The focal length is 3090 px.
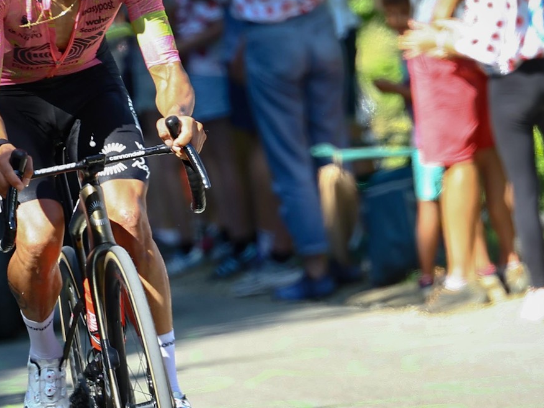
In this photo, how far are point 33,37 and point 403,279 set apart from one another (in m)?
9.64

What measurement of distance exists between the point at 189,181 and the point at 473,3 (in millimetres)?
6997

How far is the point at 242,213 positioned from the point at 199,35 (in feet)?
4.57

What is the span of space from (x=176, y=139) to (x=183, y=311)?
35.7 feet

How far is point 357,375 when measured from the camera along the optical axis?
49.6 feet

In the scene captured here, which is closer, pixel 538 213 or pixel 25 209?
pixel 25 209

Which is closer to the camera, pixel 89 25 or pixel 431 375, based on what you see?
pixel 89 25

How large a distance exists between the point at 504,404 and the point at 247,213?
988cm

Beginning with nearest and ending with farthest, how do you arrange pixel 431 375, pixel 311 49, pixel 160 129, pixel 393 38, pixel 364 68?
pixel 160 129
pixel 431 375
pixel 311 49
pixel 393 38
pixel 364 68

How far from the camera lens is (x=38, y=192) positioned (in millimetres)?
10794

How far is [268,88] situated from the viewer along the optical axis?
20.1 metres

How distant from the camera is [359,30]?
2221 cm

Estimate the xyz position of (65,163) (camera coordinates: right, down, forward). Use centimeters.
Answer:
(-72, -14, 1071)

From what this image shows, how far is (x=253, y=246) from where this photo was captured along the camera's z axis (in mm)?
22912

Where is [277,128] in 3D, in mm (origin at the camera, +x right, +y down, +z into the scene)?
(36, -490, 20086)

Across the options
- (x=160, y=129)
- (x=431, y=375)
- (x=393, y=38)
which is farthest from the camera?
(x=393, y=38)

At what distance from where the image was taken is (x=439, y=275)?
745 inches

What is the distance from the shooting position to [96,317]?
10.1m

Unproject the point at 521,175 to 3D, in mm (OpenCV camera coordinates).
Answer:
(1311, -148, 16277)

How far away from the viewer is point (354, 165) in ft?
70.6

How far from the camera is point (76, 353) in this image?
10752 mm

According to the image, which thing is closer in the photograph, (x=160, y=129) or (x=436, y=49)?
(x=160, y=129)

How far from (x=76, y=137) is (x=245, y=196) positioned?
11.8 meters
